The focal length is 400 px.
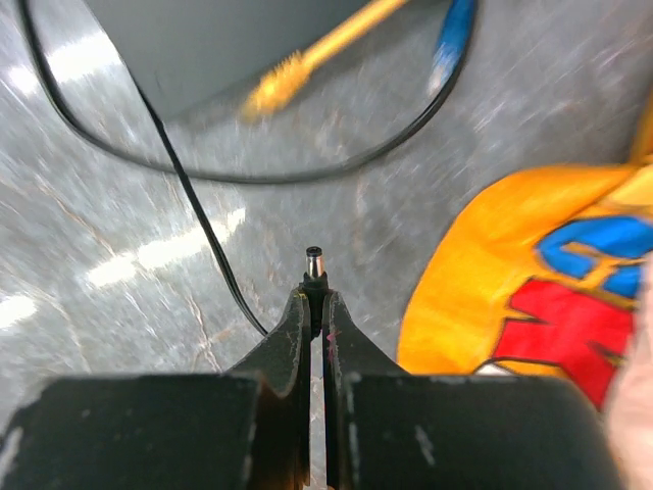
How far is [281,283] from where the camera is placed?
0.231 meters

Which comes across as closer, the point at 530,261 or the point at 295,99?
the point at 295,99

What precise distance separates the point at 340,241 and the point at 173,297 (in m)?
0.100

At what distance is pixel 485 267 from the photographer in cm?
23.1

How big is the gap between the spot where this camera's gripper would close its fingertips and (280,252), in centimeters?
8.2

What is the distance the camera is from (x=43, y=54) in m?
0.187

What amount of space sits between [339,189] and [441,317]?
0.097 meters

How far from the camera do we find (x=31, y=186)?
20.3 centimetres

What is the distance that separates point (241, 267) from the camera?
8.88 inches

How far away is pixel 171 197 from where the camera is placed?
8.32 inches

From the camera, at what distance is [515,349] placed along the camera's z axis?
0.759 ft

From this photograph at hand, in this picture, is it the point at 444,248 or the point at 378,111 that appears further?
the point at 444,248

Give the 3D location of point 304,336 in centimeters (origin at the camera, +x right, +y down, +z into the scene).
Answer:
(-0.5, 2.3, 10.1)

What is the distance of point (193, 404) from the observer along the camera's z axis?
3.3 centimetres

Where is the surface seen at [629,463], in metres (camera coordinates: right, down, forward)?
(0.141, 0.101, 0.184)

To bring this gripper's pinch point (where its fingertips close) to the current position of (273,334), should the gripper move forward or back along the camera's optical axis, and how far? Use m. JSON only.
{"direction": "back", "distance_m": 0.047}

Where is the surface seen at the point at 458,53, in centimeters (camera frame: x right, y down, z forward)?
(6.9, -9.9, 20.5)

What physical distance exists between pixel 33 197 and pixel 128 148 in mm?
56

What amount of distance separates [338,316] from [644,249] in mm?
182

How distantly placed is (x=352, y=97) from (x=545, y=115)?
0.355 feet

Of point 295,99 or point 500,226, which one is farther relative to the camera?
point 500,226

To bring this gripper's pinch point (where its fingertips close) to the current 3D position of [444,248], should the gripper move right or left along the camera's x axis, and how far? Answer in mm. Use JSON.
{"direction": "right", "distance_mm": 71}

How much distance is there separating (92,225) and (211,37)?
4.63 inches

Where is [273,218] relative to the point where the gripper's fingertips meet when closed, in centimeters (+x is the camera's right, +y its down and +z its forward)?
(-2.6, -3.6, 7.1)

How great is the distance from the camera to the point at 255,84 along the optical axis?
0.577 ft
